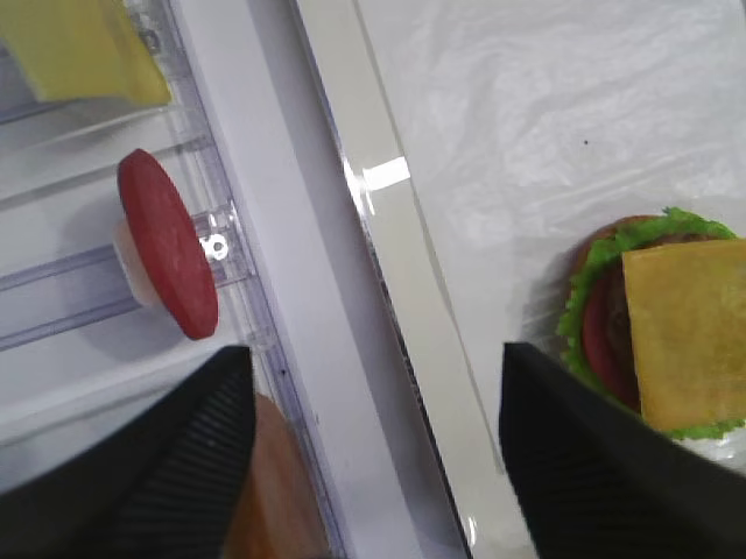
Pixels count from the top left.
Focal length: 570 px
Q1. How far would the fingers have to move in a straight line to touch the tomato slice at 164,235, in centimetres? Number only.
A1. 13.8

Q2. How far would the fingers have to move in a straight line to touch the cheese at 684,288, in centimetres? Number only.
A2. 19.5

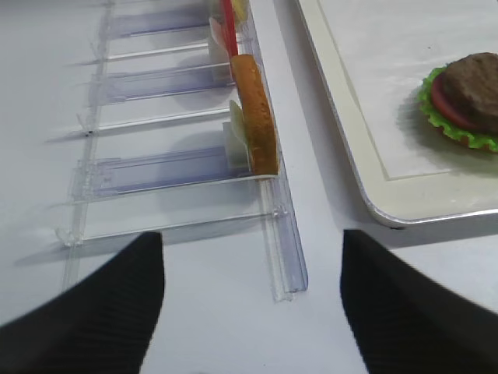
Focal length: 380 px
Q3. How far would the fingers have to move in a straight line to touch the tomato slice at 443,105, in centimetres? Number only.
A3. 27.2

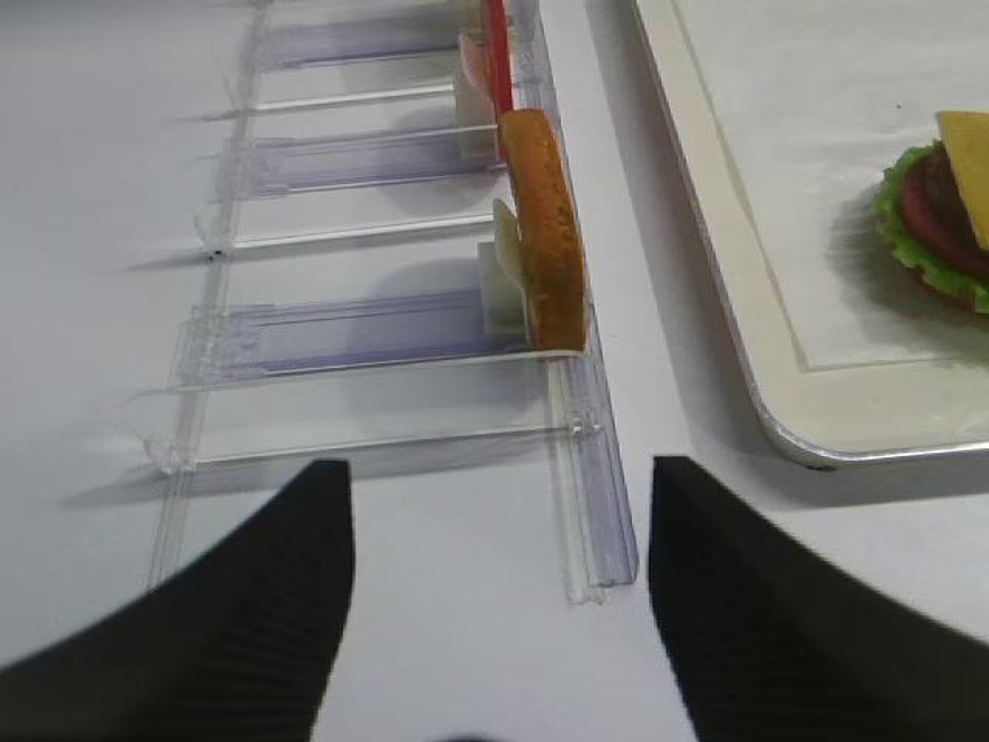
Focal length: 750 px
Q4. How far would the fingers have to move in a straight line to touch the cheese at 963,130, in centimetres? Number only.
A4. 30.8

